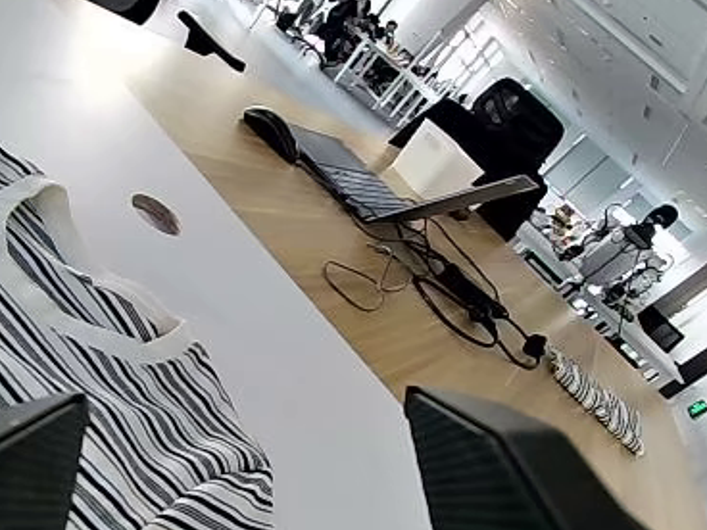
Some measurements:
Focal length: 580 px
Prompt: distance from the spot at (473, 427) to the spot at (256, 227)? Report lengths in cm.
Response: 48.8 centimeters

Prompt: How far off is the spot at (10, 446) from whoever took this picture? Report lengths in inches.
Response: 2.6 inches

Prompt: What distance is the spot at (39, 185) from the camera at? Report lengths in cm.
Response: 34.1 centimeters

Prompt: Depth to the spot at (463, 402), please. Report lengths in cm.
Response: 8.8 centimeters

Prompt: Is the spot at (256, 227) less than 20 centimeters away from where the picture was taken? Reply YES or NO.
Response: NO

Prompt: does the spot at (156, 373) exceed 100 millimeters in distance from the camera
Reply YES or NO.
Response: YES

